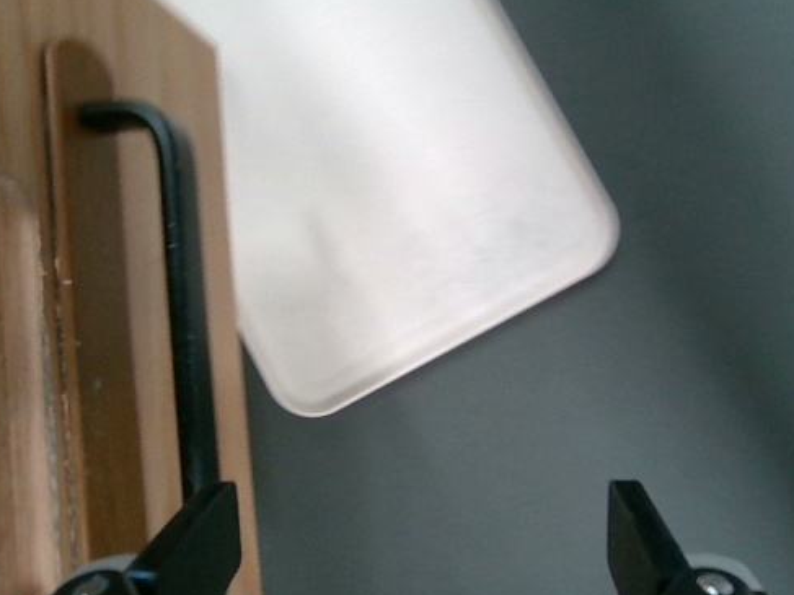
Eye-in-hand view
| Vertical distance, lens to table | 44.7 cm. |
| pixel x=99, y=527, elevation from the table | 27.1 cm. |
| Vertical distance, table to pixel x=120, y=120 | 24.7 cm. |
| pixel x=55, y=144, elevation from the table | 26.7 cm. |
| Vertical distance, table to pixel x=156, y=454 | 23.9 cm. |
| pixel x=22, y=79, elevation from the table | 27.5 cm. |
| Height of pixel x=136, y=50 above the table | 21.2 cm. |
